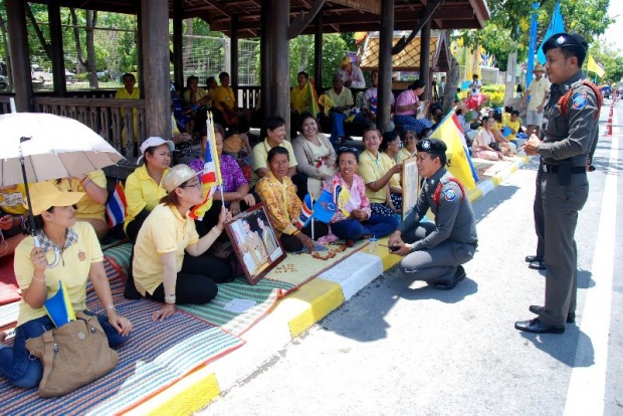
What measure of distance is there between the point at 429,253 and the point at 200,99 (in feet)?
24.3

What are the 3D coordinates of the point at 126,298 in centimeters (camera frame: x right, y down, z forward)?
(-151, 74, 424)

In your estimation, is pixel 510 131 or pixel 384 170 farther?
pixel 510 131

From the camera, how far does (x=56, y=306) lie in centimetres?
308

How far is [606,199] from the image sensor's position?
8.93 meters

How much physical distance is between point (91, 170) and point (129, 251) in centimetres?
112

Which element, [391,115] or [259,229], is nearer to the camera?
[259,229]

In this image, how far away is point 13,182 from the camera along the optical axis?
3615 millimetres

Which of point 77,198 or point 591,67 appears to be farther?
point 591,67

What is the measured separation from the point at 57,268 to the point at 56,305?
248 millimetres

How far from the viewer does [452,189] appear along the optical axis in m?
4.66

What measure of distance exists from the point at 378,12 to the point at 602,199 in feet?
17.2

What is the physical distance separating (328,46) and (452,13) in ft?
47.4

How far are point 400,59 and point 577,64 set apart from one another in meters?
14.0

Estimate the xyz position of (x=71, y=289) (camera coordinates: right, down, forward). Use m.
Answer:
(-1.53, 0.52, 3.33)

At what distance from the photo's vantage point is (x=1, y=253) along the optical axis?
4559 mm

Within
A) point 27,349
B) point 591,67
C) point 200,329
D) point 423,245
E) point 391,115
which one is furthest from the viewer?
point 591,67

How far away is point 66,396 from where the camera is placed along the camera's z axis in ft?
9.71

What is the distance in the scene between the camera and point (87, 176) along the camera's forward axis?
15.8ft

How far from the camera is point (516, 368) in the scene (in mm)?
3537

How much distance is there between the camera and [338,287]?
459 centimetres

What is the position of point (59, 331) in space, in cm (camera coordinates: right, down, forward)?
(-145, 71, 300)

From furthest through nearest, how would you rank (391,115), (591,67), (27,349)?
(591,67)
(391,115)
(27,349)
